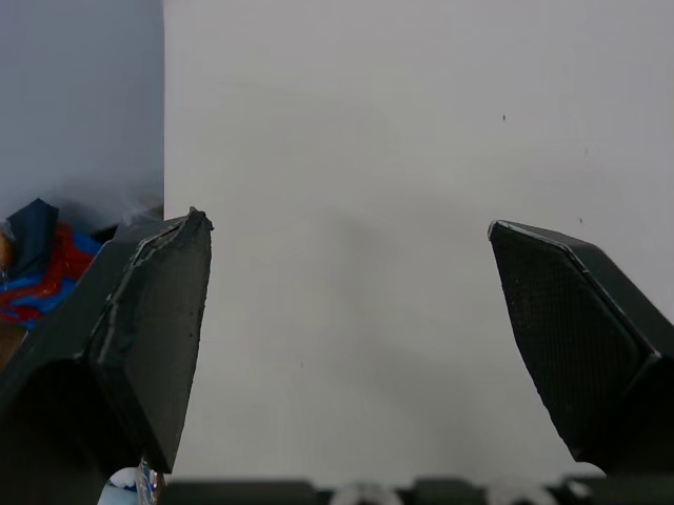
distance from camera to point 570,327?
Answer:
7.0 cm from the camera.
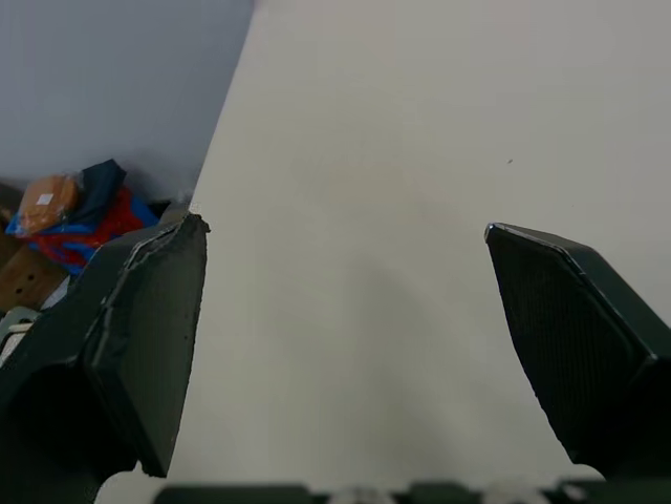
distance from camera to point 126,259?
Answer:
6.6 cm from the camera.
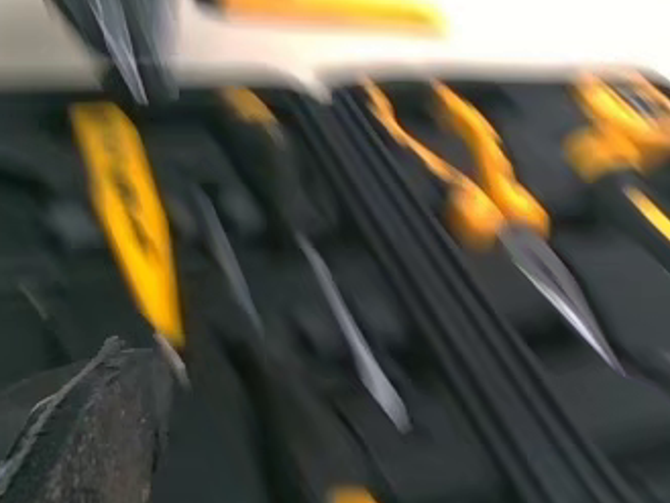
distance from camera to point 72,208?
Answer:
26.1 cm from the camera.
